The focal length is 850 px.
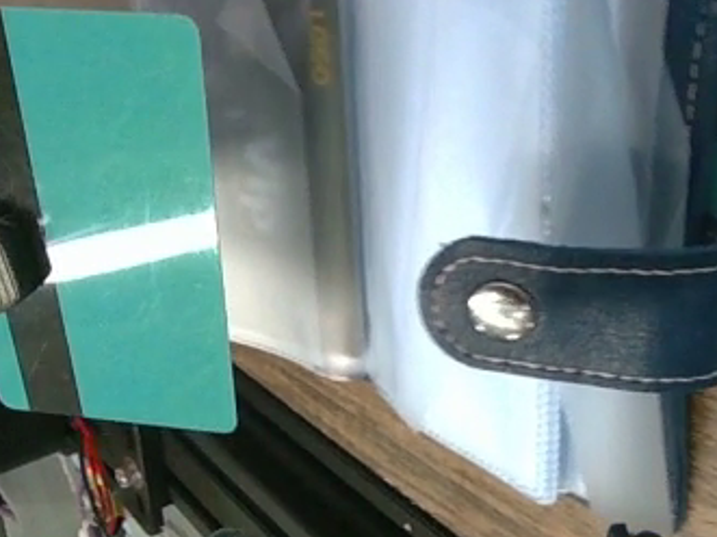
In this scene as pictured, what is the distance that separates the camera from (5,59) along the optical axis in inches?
6.00

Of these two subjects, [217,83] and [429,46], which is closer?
[429,46]

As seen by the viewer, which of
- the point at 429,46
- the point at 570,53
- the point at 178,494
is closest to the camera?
the point at 570,53

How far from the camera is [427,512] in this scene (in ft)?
0.701

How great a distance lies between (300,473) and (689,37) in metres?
0.208

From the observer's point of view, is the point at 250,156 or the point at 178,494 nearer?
the point at 250,156

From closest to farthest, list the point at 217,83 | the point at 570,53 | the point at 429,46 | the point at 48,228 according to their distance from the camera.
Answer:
1. the point at 570,53
2. the point at 429,46
3. the point at 48,228
4. the point at 217,83

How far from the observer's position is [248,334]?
0.726 ft

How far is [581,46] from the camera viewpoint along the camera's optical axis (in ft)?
0.390

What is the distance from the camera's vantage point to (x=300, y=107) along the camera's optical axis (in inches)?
7.10

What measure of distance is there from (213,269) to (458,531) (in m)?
0.094

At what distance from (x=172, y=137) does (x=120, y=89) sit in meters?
0.012

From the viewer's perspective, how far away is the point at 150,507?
1.232ft

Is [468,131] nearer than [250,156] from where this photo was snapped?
Yes

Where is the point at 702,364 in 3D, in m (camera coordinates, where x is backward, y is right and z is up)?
(-0.115, 0.048, -0.014)

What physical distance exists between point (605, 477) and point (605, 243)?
0.139 feet

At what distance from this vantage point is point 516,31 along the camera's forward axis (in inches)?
5.14

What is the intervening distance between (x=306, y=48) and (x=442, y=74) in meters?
0.041

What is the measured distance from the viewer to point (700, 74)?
0.383 ft

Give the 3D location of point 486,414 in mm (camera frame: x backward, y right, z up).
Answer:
(-159, 24, -28)

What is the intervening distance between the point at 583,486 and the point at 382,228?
2.46 inches

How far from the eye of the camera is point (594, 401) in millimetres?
135

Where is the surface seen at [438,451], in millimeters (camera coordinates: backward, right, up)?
(-203, 20, -44)
